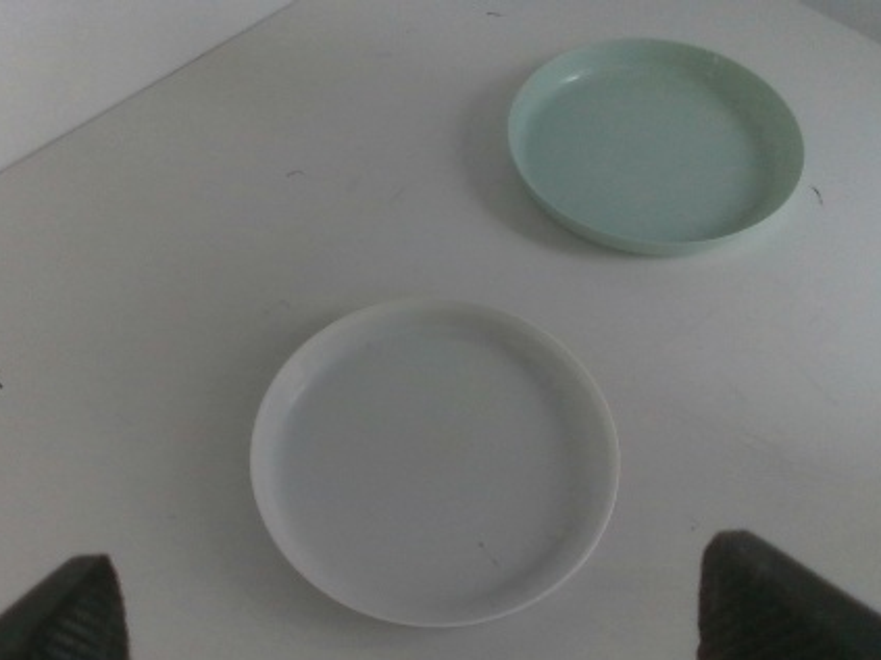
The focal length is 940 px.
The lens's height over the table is 44.3cm.
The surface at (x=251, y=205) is 0.0cm above the table.
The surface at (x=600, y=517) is 1.6cm above the table.
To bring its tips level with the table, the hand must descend 32.8cm.
